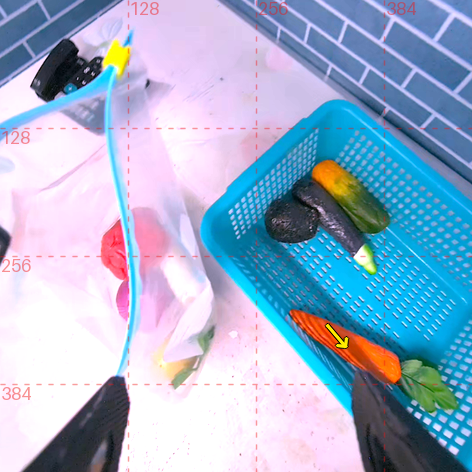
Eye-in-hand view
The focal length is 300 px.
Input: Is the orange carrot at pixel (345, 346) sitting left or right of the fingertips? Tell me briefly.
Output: Right, no doubt.
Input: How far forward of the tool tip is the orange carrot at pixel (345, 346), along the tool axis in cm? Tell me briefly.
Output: Estimated 20.5 centimeters.
